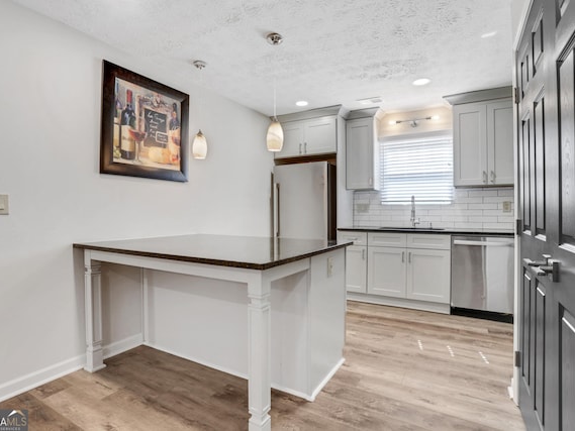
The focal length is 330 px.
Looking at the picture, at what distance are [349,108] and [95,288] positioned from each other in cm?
339

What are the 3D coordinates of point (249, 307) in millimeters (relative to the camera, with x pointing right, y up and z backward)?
(-185, -440, -1558)

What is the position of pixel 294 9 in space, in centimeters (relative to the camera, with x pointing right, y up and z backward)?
(4, 133, -209)

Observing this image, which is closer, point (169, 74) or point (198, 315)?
point (198, 315)

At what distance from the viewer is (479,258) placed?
337 centimetres

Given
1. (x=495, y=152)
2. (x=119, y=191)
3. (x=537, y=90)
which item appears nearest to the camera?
(x=537, y=90)

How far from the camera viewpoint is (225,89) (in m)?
3.44

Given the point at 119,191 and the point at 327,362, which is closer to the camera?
the point at 327,362

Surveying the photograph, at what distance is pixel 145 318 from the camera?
2775 millimetres

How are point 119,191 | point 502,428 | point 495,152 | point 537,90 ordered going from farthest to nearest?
point 495,152 > point 119,191 > point 502,428 > point 537,90

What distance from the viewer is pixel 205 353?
2.40 metres

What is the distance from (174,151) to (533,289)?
2805 millimetres

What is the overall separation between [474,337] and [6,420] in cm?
339

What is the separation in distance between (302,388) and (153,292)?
58.4 inches

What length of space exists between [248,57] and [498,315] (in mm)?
3467

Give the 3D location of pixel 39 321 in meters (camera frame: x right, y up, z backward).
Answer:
(-1.64, -0.70, -2.15)

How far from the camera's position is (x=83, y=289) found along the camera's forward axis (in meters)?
2.40

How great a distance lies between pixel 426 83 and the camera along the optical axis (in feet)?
10.8

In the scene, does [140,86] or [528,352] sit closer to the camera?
[528,352]

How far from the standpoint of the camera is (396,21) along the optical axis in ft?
7.31

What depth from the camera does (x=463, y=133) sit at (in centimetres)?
368

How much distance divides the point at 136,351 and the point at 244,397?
1162 millimetres

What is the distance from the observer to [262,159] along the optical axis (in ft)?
14.2
